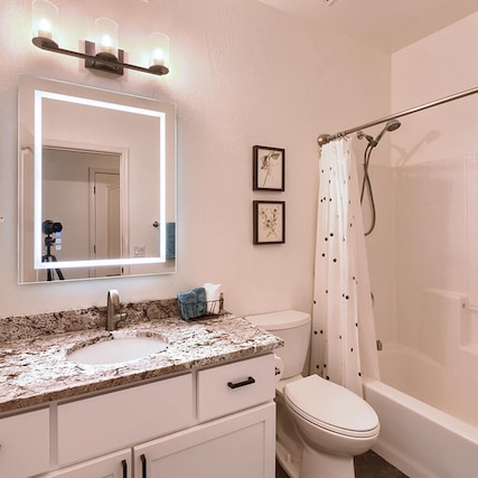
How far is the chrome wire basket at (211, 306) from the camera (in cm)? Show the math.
Edges: (178, 308), (224, 303)
Actual span ≈ 23.0 cm
Apparent span = sqrt((224 - 178)^2 + (308 - 303)^2) = 46 px
Focal length ≈ 310 px
Distance from the camera = focal length * actual span / apparent span = 310 * 23.0 / 46 = 155.0 cm
